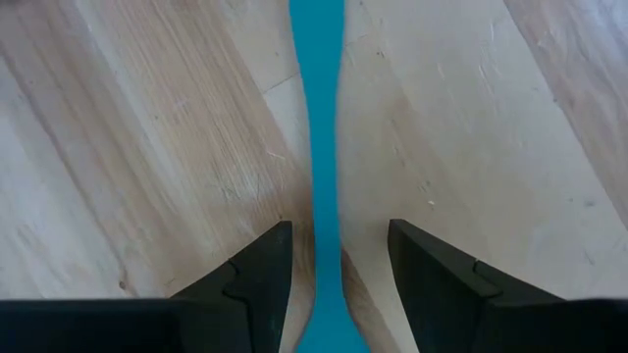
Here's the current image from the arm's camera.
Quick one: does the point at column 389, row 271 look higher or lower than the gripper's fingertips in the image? The point at column 389, row 271 is lower in the image.
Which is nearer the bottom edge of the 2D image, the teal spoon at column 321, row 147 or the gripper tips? The gripper tips are closer to the bottom edge than the teal spoon at column 321, row 147.
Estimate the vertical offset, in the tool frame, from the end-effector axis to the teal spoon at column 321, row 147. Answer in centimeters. Move the gripper 2.8 centimeters up.
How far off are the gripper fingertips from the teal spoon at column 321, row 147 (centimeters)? 3.1 centimeters in a straight line.
